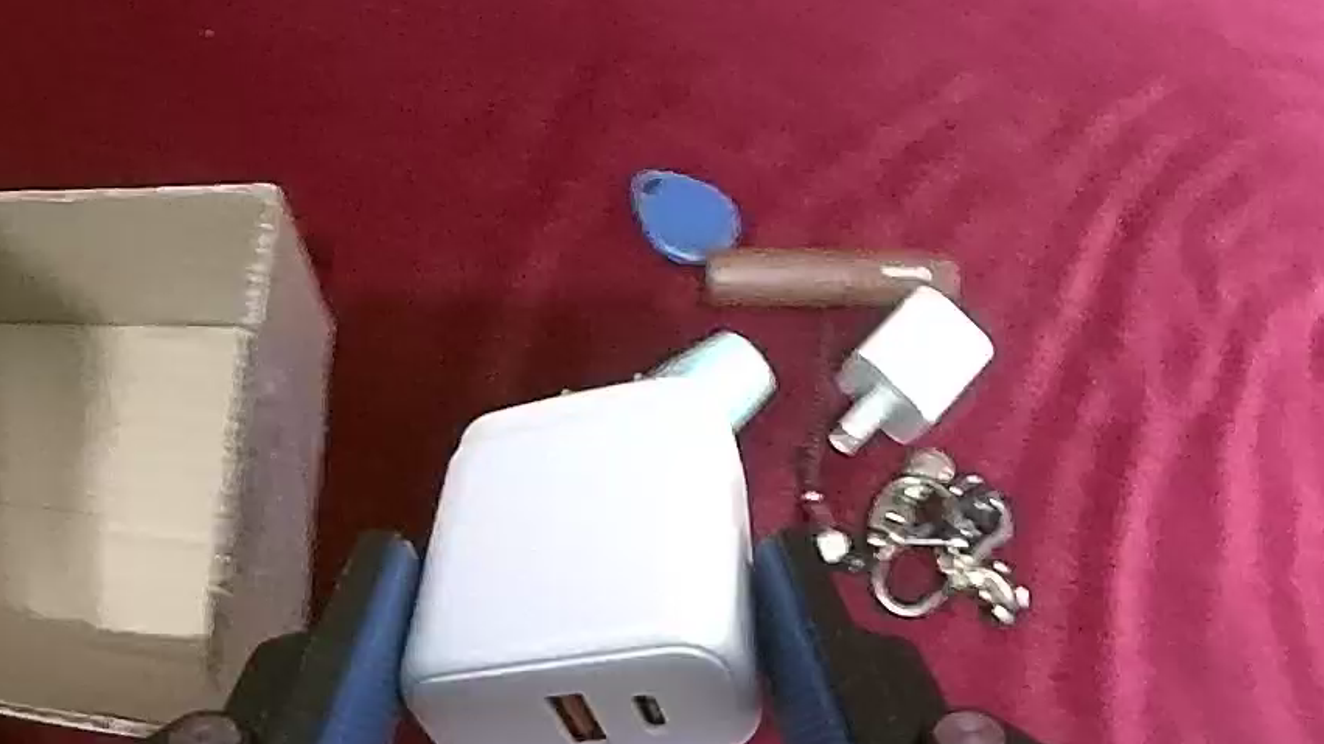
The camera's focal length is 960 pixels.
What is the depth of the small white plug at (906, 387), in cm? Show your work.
Physical span: about 2.8 cm
Edge pixels: (862, 345), (938, 417)
Span in pixels = sqrt((938 - 862)^2 + (417 - 345)^2) = 105 px
Distance from the camera = focal length * physical span / span in pixels = 960 * 2.8 / 105 = 25.6 cm
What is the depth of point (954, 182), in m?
0.293
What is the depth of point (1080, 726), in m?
0.224
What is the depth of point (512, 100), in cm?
29.8
